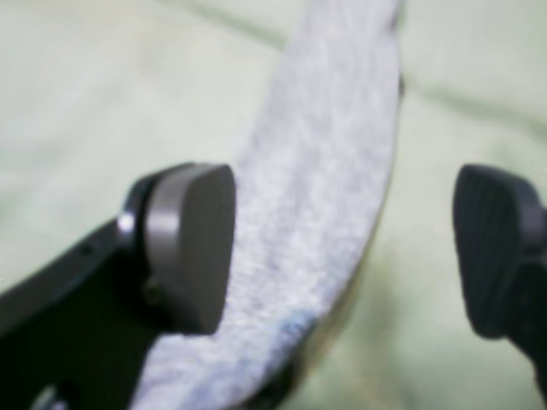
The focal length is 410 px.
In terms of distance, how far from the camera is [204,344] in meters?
0.198

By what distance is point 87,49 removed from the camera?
11.88 inches

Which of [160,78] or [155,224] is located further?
[160,78]

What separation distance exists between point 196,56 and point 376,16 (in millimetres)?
129

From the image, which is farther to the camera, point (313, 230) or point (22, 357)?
point (313, 230)

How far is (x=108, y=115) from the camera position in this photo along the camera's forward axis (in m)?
0.274

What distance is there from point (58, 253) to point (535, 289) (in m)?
0.231

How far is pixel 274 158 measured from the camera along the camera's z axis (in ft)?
0.796

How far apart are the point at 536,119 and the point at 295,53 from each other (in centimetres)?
16.2

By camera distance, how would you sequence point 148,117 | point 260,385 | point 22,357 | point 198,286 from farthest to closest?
point 148,117 > point 260,385 > point 198,286 > point 22,357

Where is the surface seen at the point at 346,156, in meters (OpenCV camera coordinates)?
(0.043, -0.028, 0.238)

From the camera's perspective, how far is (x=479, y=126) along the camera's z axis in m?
0.238

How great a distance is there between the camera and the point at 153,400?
0.188m

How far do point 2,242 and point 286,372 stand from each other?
167 mm

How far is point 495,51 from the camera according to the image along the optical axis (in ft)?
0.867

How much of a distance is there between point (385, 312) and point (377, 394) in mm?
38

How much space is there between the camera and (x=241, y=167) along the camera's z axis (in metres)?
0.242

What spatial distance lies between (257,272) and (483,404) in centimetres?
12.3

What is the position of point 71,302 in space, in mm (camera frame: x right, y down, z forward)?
(-30, 15, 67)

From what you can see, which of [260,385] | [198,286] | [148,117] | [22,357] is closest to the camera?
[22,357]

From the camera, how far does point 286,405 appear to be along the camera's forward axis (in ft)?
0.595

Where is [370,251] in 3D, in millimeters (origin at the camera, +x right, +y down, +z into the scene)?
(51, 25, 209)

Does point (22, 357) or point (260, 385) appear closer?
point (22, 357)
